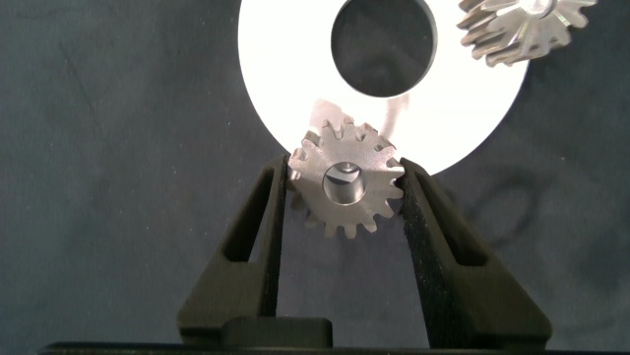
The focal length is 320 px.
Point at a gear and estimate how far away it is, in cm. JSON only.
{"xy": [340, 163], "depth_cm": 10.9}
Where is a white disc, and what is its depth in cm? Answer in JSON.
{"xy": [436, 119], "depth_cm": 15.9}
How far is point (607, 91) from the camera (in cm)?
16.1
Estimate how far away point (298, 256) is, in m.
0.18
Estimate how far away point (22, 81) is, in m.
0.16
